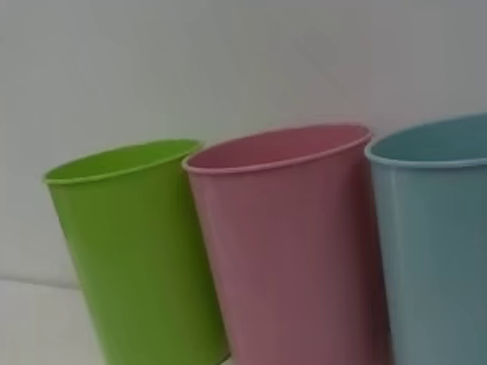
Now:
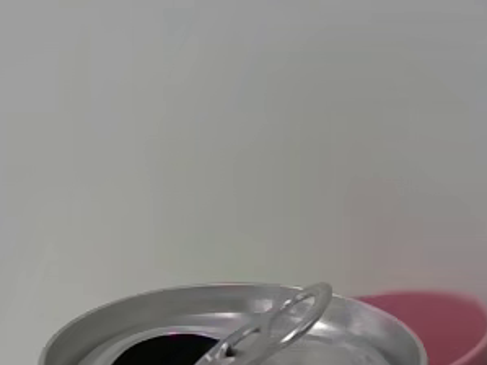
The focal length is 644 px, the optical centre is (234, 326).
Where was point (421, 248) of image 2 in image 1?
[334, 95]
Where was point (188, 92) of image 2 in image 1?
out of view
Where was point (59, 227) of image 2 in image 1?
[46, 78]
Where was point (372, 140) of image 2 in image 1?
[304, 7]
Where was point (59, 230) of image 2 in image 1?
[46, 81]
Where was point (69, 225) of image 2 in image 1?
[55, 76]
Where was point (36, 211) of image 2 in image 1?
[26, 62]
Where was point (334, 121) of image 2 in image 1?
out of view
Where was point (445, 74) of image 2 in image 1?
out of view
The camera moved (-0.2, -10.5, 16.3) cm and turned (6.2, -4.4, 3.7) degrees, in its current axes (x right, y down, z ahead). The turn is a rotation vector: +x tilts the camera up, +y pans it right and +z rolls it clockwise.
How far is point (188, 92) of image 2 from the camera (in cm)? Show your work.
Match in image 1: out of view, so can't triangulate
Depth by eye ≈ 52.6 cm
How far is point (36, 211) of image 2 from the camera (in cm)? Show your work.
Match in image 1: (26, 62)
Lens distortion: small
Without the rotation = (26, 62) rotated by (-6.2, 4.4, -3.7) degrees = (72, 156)
Parallax in y = 156 - 211 = -55 px
Pixels from centre = 156 - 326 = -170 px
Depth = (focal length × move down - pixels from centre × move ahead) / parallax = (644 × (-10.5) - (-170) × 16.3) / (-55) = (-6762 - (-2771)) / (-55) = -3991 / (-55) = 72.6 cm
